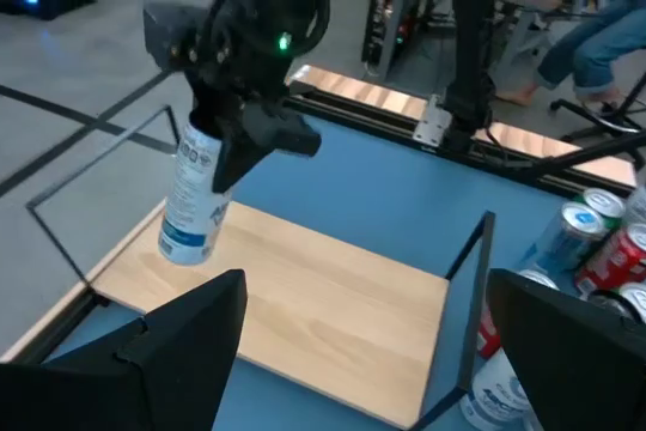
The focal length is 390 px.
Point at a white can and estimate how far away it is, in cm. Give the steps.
Location: (196, 207)
Edge pixels: (171, 191), (227, 203)
Apparent size = √((227 - 171)² + (203 - 191)²) = 57 px
True size ≈ 5.4 cm
Depth = focal length · true size / apparent size = 390 · 5.4 / 57 = 36.9 cm
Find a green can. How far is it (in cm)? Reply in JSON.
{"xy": [597, 198], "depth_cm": 55.3}
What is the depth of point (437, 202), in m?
0.698
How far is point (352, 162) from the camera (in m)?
0.755
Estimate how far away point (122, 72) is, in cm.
222.2
